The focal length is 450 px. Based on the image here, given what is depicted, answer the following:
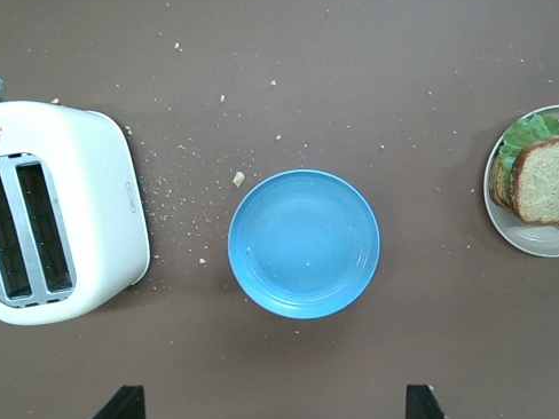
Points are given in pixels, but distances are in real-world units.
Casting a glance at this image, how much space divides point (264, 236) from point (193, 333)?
17.2cm

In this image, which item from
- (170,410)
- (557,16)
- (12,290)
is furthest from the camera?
(170,410)

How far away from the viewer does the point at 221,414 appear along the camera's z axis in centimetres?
63.1

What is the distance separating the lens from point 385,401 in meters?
0.618

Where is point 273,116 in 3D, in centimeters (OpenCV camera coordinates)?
(-0.7, -12.1, 58.4)

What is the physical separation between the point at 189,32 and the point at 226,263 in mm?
303

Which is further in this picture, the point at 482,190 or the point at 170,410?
the point at 170,410

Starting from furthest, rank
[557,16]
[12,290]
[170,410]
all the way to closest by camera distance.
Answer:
[170,410], [557,16], [12,290]

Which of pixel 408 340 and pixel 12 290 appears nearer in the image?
pixel 12 290

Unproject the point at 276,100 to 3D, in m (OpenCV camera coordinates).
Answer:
(-0.003, -0.141, 0.581)

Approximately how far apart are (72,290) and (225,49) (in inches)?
13.39

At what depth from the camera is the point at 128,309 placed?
2.031 feet

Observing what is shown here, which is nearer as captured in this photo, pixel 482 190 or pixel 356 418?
pixel 482 190

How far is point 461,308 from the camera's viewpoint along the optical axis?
0.600 m

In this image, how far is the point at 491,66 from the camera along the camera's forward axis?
567mm

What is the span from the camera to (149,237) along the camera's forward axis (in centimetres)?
60.8

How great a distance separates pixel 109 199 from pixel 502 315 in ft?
1.749

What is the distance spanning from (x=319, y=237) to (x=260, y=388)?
23.4 centimetres

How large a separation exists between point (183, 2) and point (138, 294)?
387 mm

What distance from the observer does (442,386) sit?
61.3 cm

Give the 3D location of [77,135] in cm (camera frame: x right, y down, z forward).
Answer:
(-20.2, -7.4, 45.8)

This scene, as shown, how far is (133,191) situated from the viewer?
572 millimetres

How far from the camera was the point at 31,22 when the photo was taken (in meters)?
0.583
